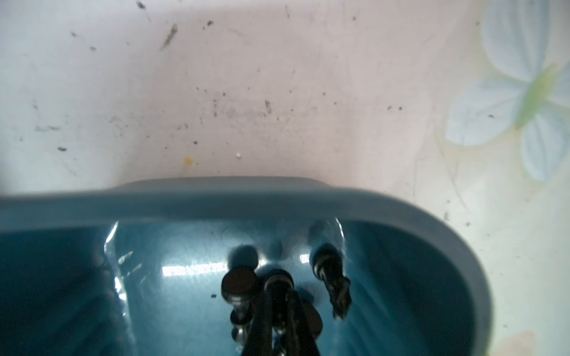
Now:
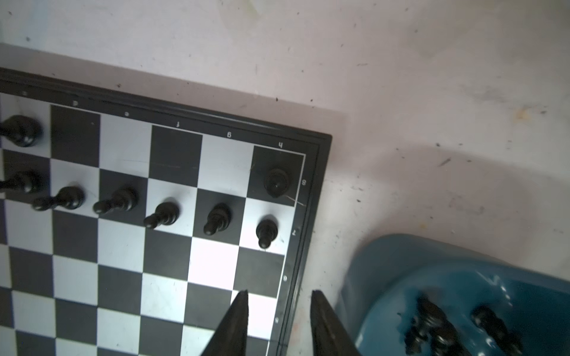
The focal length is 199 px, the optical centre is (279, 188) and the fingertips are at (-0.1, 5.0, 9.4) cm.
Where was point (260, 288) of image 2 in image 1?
out of view
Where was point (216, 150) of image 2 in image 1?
out of view
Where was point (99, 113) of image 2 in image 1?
out of view
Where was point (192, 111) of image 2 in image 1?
out of view
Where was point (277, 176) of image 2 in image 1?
out of view
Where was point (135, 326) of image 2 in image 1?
out of view
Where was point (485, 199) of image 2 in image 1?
[266, 85]
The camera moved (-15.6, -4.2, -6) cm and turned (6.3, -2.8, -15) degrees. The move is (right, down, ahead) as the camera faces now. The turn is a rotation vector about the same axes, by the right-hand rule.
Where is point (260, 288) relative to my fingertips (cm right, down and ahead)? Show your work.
Match in image 1: out of view, so can't triangulate
Depth ≈ 15.6 cm
Right of the camera ≈ -1.4 cm
Down from the camera ≈ 7.3 cm
Offset = (right, down, depth) - fingertips = (-1.4, 7.3, 15.6) - (-0.1, 5.0, 9.4) = (-1.3, 2.3, 6.2) cm
If I closed now, would that point be between the fingertips? no
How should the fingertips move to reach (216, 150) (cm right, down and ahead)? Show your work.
Match in image 1: out of view, so can't triangulate
Depth ≈ 13.9 cm
Right of the camera ≈ -4.4 cm
Down from the camera ≈ -2.4 cm
Offset = (right, down, depth) - fingertips = (-4.4, -2.4, 13.9) - (-0.1, 5.0, 9.4) = (-4.3, -7.4, 4.5) cm
If I closed now, would that point be between the fingertips? no
